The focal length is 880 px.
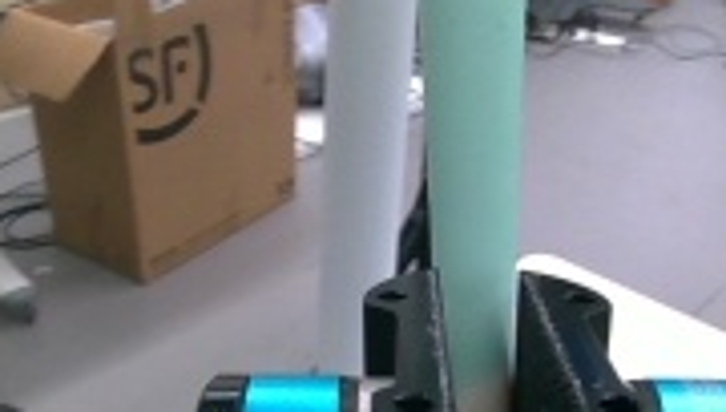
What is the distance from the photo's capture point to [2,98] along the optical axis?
107.09 inches

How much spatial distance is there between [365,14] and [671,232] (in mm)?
2217

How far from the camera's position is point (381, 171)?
0.216 metres

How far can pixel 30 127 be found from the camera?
2.624 m

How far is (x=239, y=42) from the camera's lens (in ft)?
6.327

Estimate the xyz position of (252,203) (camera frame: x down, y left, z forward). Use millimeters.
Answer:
(-1, 264, 2128)

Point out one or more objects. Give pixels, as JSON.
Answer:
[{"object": "green handle", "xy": [473, 86]}]

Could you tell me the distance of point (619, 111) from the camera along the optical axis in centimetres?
301.8

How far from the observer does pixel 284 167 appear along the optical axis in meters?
2.184

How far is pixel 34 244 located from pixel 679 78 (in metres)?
2.394

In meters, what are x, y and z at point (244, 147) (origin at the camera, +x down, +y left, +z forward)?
(-0.129, 0.269, 2.034)

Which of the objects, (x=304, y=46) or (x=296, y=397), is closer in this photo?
(x=296, y=397)

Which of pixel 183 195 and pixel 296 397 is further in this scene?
pixel 183 195

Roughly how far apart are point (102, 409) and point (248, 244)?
629 mm

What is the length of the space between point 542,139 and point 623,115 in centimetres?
38.7

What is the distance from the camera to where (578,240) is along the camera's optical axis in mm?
2208

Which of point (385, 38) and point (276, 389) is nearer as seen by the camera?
point (276, 389)

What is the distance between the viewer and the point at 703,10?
4.174 m
